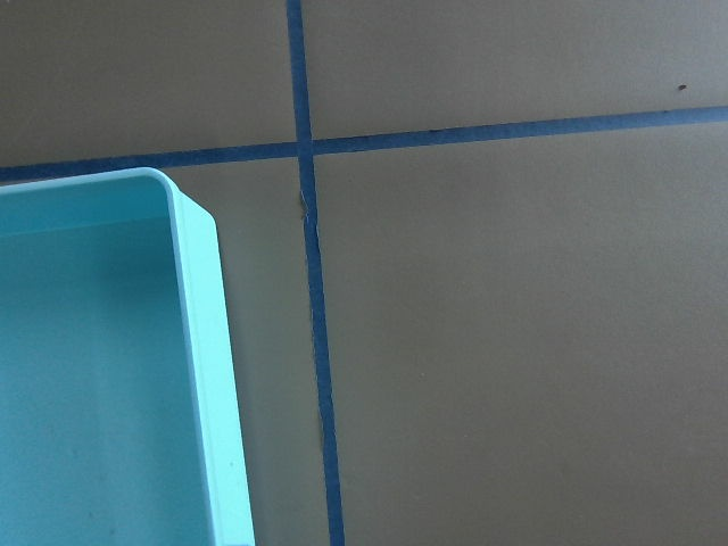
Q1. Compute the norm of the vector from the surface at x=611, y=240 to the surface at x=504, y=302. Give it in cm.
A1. Estimated: 8.5 centimeters.

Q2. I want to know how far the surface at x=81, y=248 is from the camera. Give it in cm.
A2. Its depth is about 35.8 centimeters.

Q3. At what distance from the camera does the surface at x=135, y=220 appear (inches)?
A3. Roughly 14.0 inches.

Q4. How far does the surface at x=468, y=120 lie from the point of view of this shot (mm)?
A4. Approximately 363 millimeters.

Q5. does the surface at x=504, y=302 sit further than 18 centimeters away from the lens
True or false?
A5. True

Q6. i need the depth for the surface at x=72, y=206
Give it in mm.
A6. 303 millimeters.

